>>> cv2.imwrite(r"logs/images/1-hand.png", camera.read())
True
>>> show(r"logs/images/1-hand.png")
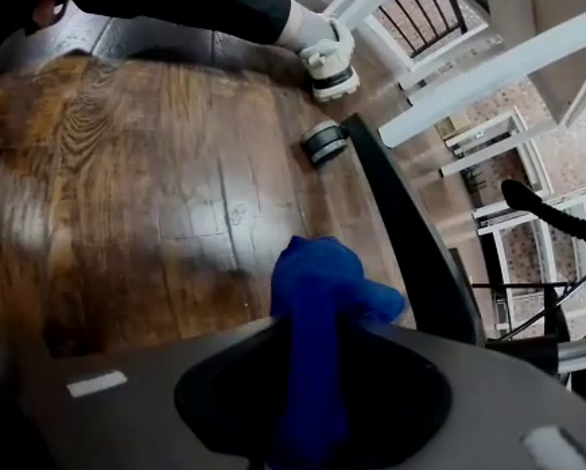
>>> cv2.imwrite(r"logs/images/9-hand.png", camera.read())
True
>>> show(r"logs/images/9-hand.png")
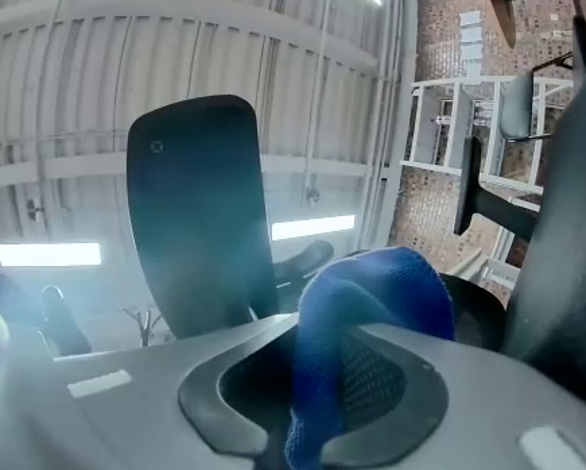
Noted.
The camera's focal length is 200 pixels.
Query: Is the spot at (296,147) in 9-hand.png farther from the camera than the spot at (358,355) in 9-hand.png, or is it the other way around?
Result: The spot at (296,147) in 9-hand.png.
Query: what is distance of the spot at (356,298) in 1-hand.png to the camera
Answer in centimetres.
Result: It's 10 centimetres away.
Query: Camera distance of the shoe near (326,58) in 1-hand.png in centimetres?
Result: I'd estimate 27 centimetres.
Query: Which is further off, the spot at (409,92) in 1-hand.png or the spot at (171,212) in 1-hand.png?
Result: It's the spot at (409,92) in 1-hand.png.
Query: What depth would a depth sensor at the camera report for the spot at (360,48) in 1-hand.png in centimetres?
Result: The depth is 75 centimetres.
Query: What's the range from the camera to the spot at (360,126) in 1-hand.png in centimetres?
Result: 24 centimetres.
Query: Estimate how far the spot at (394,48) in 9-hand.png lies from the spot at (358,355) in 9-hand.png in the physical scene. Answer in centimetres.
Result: About 381 centimetres apart.
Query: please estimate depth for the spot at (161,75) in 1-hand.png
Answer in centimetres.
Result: Roughly 19 centimetres.
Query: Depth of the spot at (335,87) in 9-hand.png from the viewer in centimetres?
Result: 239 centimetres or so.
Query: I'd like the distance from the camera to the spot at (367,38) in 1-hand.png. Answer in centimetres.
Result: I'd say 96 centimetres.
